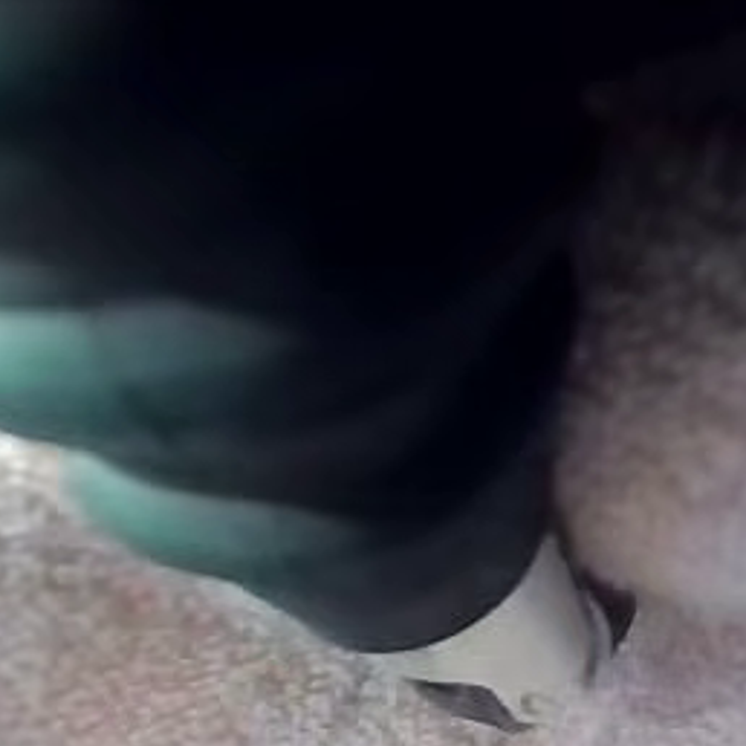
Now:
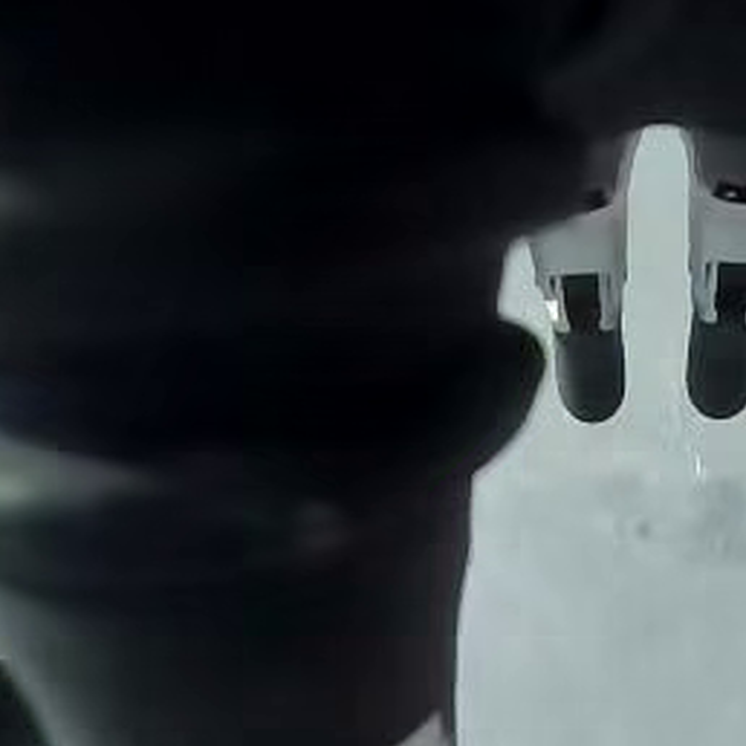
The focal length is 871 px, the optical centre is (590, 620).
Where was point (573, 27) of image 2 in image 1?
on the gripper
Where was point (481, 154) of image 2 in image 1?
on the gripper
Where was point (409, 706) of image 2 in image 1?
on the gripper
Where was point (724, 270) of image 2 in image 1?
moved
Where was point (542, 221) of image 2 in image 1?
on the gripper
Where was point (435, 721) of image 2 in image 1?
on the gripper
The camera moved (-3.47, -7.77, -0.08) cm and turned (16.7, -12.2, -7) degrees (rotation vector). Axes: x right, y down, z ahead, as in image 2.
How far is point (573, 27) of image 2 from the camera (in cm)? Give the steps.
Match in image 1: it moves with the camera, so can't triangulate
Depth ≈ 5.2 cm
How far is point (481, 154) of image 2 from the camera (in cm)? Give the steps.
Match in image 1: it moves with the camera, so can't triangulate
Depth ≈ 5.0 cm
